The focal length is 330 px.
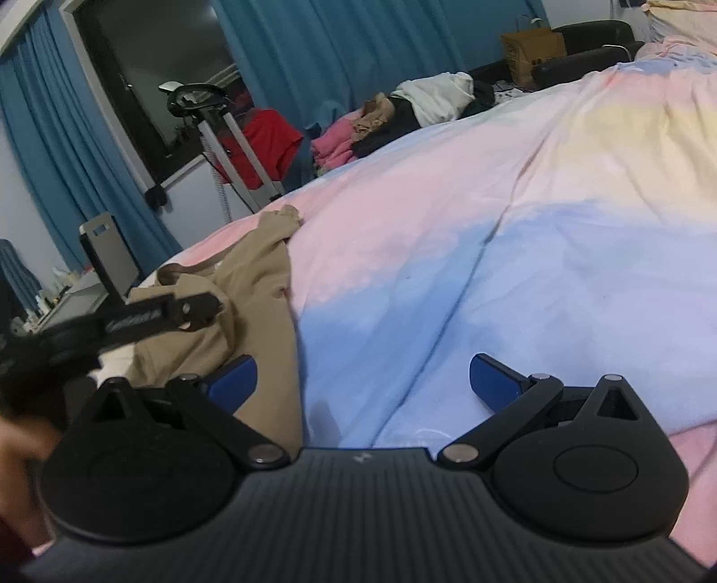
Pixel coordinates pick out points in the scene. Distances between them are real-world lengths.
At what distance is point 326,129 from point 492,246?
1305mm

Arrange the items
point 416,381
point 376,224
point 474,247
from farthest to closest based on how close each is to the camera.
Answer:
point 376,224
point 474,247
point 416,381

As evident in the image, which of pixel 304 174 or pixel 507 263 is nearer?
pixel 507 263

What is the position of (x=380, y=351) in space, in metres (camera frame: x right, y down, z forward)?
(0.009, 0.042, 0.204)

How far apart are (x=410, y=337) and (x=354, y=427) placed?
0.065m

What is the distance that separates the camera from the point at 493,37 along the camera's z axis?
4.070ft

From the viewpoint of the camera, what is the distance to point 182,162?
1532 mm

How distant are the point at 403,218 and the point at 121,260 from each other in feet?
4.594

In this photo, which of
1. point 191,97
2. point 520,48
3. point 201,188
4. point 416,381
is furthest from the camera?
point 201,188

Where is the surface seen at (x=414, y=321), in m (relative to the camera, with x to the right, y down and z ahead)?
(0.031, 0.024, 0.211)

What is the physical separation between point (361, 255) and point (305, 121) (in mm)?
1270

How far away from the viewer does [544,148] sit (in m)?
0.309

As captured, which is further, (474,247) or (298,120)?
(298,120)

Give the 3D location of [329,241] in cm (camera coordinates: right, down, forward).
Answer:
(-3.6, -4.2, 33.3)

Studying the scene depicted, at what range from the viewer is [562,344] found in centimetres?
14.8

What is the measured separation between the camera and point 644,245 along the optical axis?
16.3cm

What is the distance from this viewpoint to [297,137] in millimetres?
1146

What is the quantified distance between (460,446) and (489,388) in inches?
2.54

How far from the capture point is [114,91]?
124.7 centimetres

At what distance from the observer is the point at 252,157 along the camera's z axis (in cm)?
110.8

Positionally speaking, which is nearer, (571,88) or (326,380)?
(326,380)

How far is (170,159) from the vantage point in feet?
4.967

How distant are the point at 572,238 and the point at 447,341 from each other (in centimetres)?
12.0
